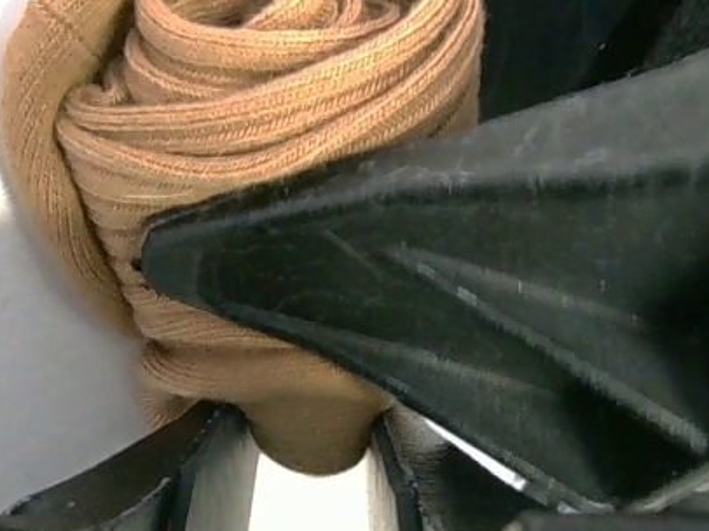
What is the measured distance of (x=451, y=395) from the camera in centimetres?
9.1

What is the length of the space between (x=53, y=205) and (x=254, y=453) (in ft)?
0.21

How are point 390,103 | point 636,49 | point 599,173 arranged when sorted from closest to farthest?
point 599,173, point 390,103, point 636,49

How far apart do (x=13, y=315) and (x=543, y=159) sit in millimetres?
81

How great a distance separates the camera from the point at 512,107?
0.386 ft

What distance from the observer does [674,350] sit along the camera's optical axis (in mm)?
81

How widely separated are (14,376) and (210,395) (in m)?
0.03

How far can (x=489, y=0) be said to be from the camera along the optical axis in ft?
0.34

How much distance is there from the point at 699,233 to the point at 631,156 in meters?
0.01

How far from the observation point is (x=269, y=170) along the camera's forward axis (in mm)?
85

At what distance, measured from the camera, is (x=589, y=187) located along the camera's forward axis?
0.217 feet

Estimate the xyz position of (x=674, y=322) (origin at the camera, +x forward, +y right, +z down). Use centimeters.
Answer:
(8.1, 3.8, 0.7)

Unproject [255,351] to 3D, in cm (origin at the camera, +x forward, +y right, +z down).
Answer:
(10.5, -1.5, 1.3)

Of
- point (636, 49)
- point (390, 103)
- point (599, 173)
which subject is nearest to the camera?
point (599, 173)

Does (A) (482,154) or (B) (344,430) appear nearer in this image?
(A) (482,154)

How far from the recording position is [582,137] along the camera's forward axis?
68 millimetres

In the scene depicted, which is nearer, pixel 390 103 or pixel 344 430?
pixel 390 103

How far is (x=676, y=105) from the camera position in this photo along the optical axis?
0.06m

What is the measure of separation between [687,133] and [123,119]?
65mm

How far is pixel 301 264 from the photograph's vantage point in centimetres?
8.5

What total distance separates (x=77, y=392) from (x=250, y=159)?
5.9 centimetres

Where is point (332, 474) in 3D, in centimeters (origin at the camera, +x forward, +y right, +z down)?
(13.5, -0.4, 4.2)

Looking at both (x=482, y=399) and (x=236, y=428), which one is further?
(x=236, y=428)
